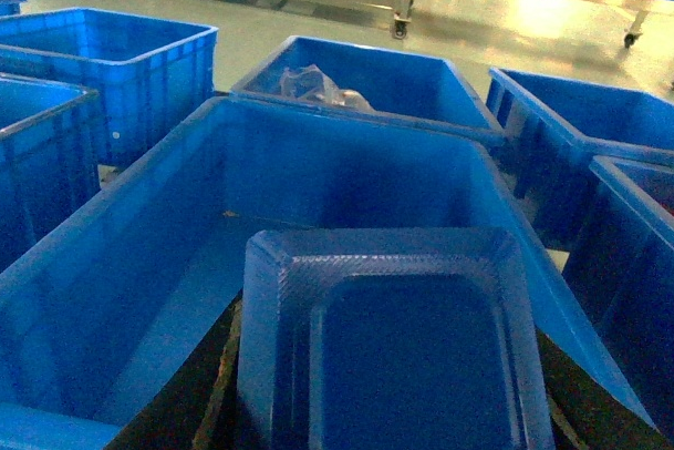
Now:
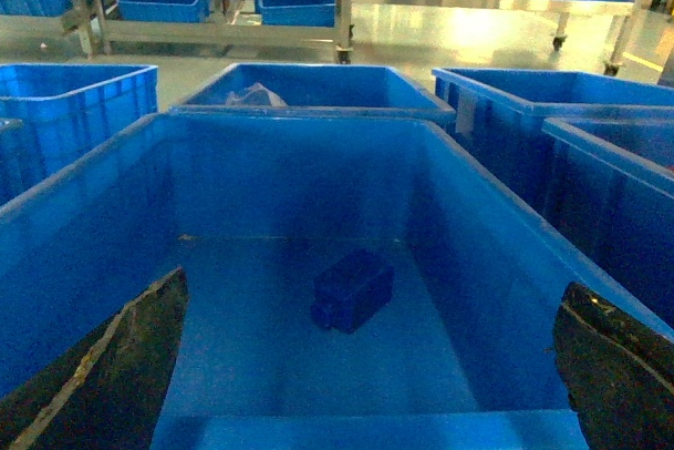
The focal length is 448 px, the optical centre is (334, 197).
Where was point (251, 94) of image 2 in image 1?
[306, 73]
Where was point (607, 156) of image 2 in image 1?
[647, 215]
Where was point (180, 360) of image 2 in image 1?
on the gripper
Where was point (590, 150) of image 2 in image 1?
[632, 203]
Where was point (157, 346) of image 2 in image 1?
on the gripper
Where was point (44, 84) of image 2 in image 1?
[110, 32]
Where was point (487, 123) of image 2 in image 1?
[535, 138]
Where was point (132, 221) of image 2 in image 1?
[187, 203]
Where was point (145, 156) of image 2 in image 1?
[205, 143]
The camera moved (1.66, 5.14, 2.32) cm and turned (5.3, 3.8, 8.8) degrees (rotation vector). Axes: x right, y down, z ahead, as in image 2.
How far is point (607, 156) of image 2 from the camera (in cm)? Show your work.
Same point in image 1: (647, 215)
Lens distortion: small
Corrected for the turn = (647, 215) rotated by (-5.3, -3.8, -8.8) degrees = (608, 211)
Disparity in y = 211 - 156 = 55 px
Pixels from centre = 211 - 197 = 14 px
Depth = (focal length * move down - pixels from centre * move ahead) / disparity = (448 * 5.14 - 14 * 2.32) / 55 = (2302.72 - 32.48) / 55 = 2270.24 / 55 = 41.3 cm
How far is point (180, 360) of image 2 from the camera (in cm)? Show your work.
Same point in image 1: it moves with the camera, so can't triangulate
Depth ≈ 8.5 cm
